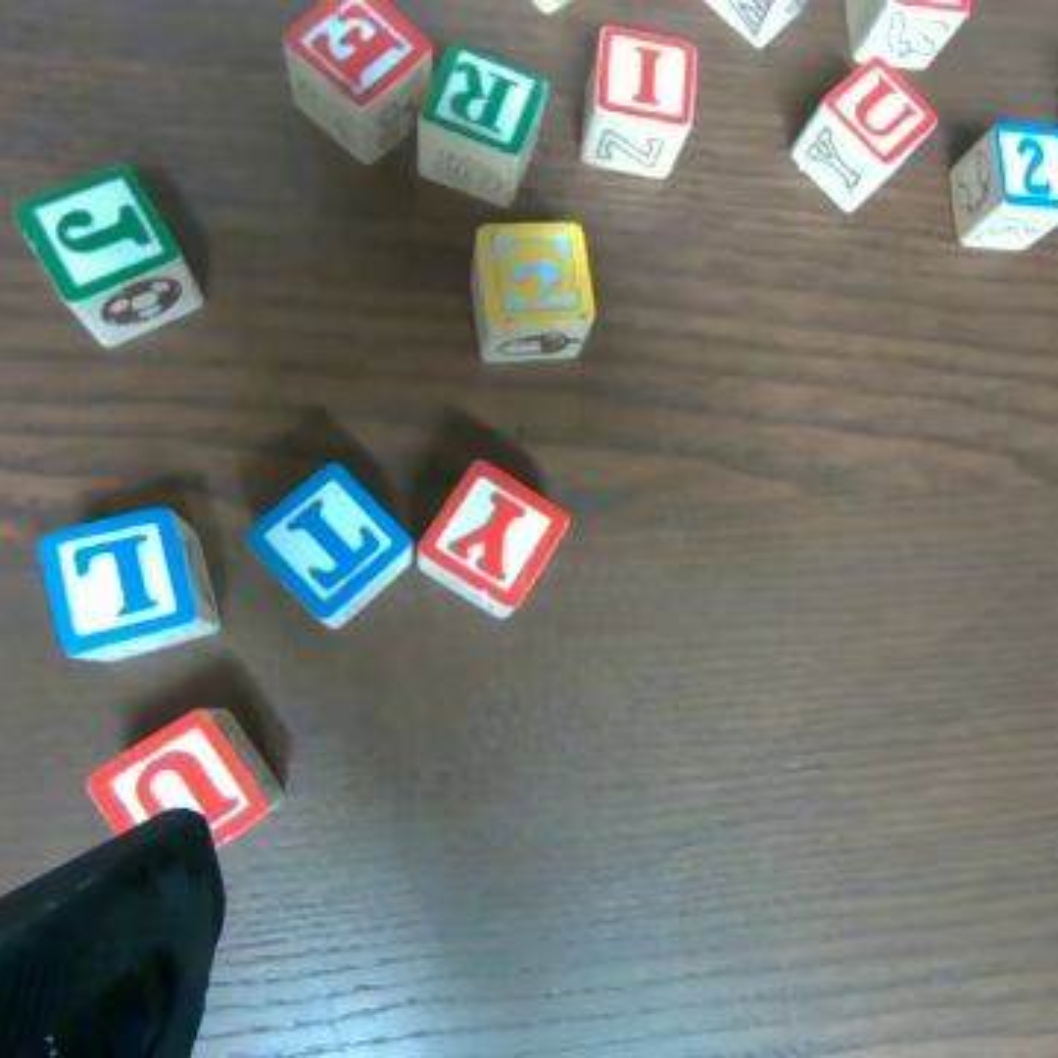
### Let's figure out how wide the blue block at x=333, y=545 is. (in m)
0.032 m

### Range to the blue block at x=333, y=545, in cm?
24.0 cm

